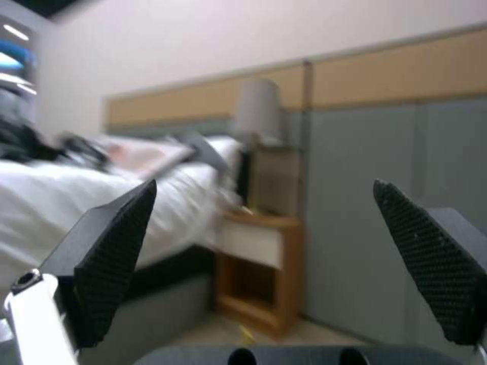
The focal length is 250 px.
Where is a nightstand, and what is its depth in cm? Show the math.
Location: (259, 290)
Opposite edges: (218, 272), (302, 277)
Size in the image = √((302 - 218)² + (277 - 272)²) = 84 px
Actual size ≈ 47.1 cm
Distance from the camera = focal length × actual size / size in the image = 250 × 47.1 / 84 = 140.2 cm
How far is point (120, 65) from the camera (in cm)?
251.9
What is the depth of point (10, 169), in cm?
62.3
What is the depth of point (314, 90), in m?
1.362
